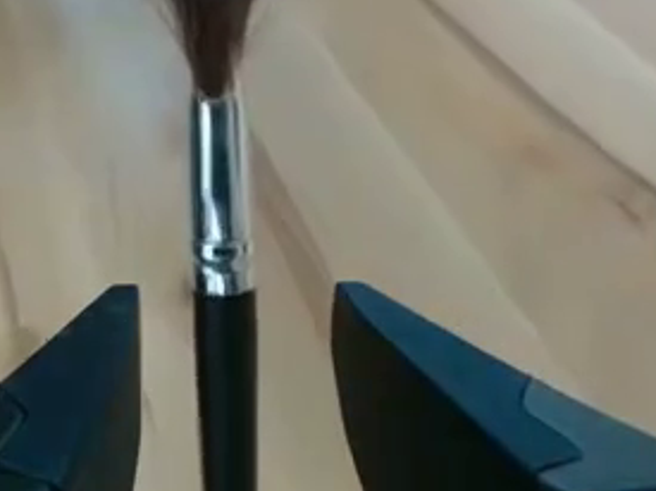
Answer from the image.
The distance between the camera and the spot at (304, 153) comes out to 0.304 metres.
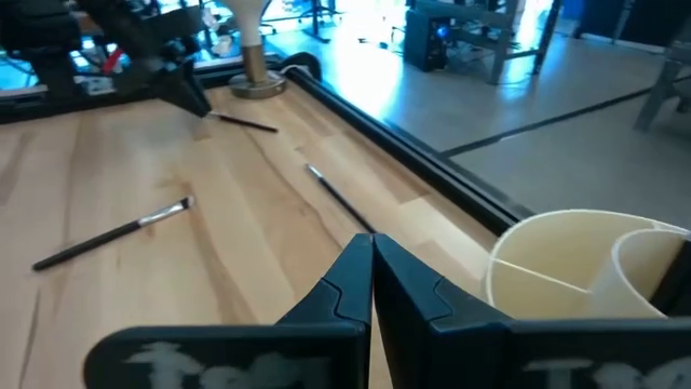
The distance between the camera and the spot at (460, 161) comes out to 2.056 metres.
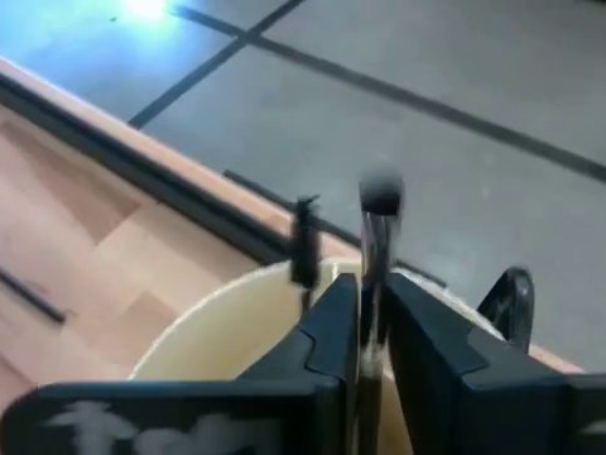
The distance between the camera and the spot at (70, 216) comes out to 0.309 metres.
